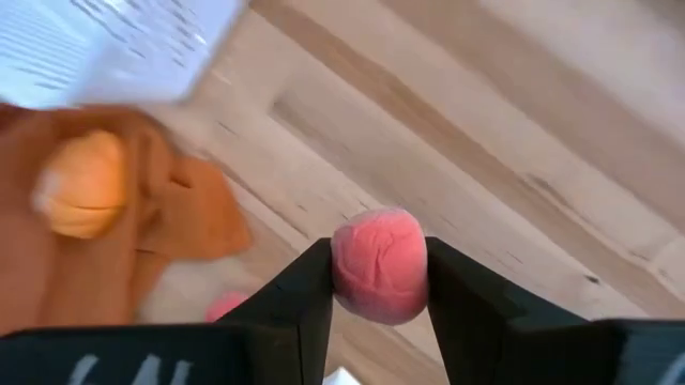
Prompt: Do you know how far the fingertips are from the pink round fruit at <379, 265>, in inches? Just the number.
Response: 0.9

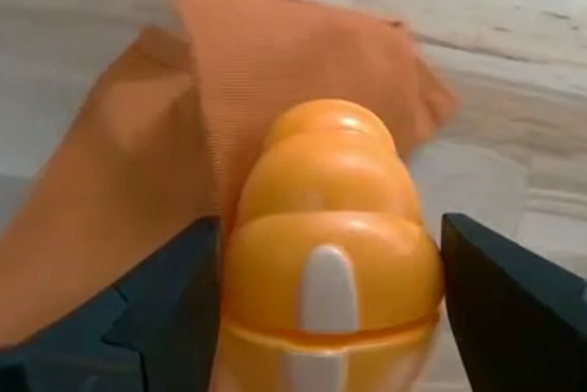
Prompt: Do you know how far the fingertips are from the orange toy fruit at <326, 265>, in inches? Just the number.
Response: 0.9

